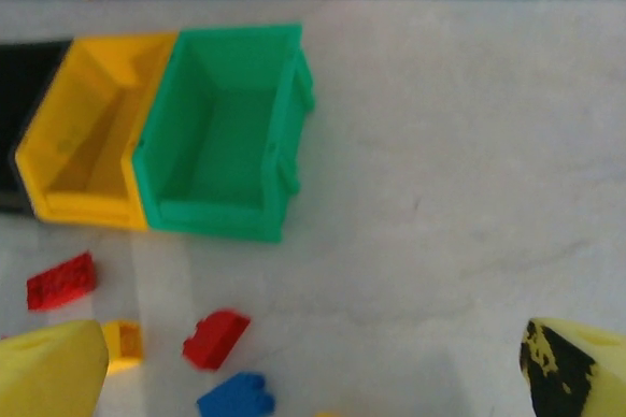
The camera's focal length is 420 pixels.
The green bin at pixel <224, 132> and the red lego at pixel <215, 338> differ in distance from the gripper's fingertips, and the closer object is the red lego.
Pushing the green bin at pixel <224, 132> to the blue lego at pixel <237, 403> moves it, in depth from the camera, closer
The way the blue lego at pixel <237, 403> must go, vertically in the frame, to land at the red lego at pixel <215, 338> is up.
